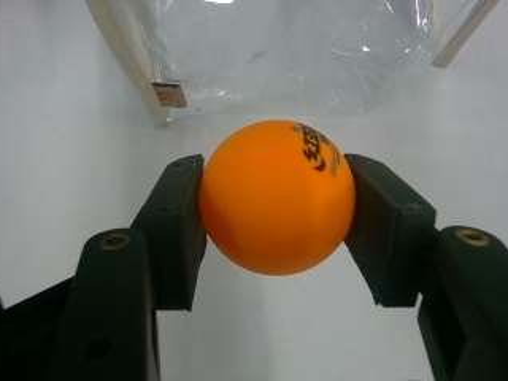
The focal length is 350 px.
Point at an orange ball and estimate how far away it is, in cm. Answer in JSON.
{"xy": [275, 202], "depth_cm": 8.3}
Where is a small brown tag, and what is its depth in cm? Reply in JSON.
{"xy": [169, 91], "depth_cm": 21.6}
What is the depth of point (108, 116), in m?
0.271
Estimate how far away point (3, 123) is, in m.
0.274
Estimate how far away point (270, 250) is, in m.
0.087
